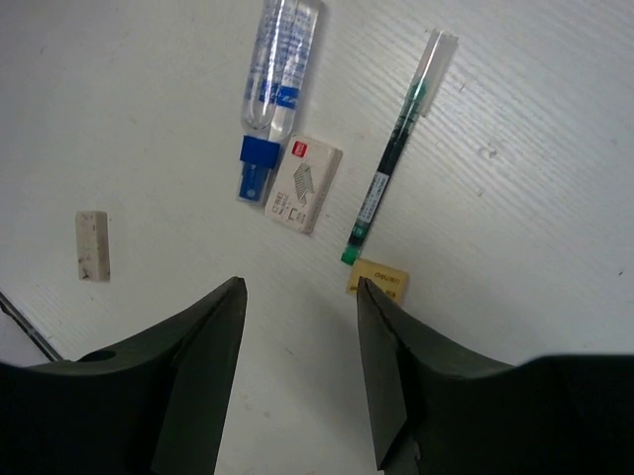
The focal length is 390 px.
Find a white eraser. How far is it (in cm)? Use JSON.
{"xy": [309, 165], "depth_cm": 23.1}
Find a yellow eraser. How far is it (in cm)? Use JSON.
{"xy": [390, 279], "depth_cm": 22.7}
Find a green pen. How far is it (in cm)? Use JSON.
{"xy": [443, 44], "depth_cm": 21.5}
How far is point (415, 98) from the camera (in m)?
0.218
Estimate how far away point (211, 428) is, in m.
0.103
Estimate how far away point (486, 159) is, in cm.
21.5
